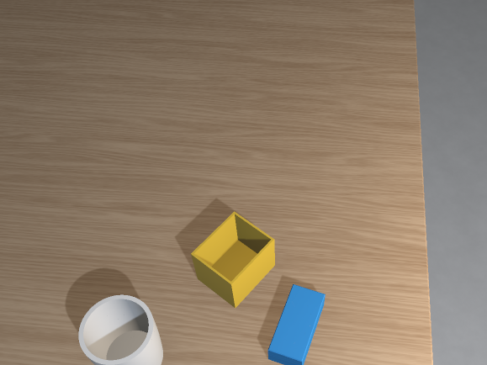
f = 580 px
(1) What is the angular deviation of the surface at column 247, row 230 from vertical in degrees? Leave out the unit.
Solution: 0
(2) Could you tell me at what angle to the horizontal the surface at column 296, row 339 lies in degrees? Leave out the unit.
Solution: 0
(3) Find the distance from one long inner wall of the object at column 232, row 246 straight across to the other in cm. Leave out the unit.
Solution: 5.1
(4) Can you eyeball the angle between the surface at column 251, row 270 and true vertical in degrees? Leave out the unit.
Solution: 1
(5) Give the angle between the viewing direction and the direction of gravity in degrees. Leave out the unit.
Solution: 37
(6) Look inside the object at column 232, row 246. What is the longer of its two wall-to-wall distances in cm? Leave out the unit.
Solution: 6.3
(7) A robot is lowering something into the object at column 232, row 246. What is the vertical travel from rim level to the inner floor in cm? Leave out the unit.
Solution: 5.4
